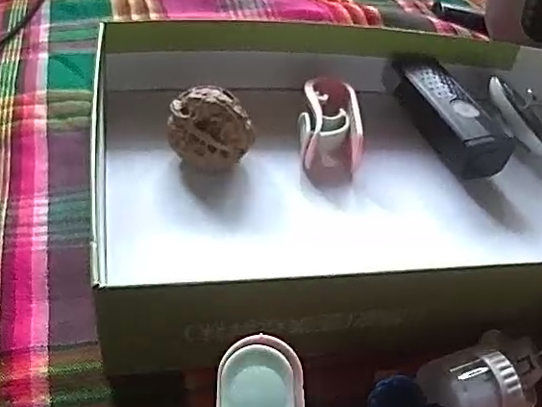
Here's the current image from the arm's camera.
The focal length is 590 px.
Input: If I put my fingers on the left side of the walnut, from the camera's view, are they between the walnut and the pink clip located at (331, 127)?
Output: No
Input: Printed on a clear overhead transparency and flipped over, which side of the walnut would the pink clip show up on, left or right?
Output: Left
